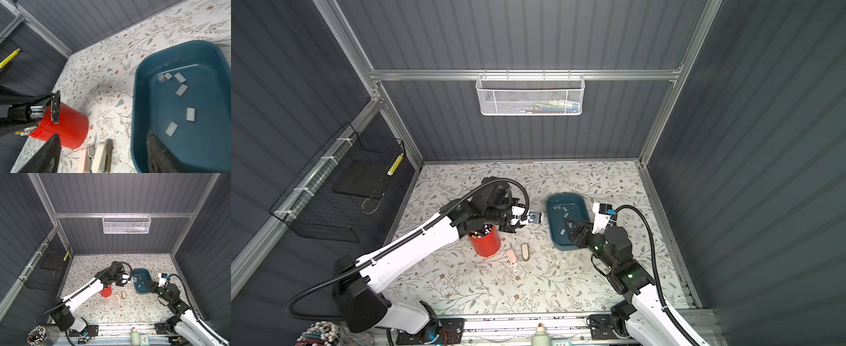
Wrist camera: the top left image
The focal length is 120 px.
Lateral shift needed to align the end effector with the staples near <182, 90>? Right 17.6 cm.
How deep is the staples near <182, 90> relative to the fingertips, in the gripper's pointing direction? 16.3 cm.
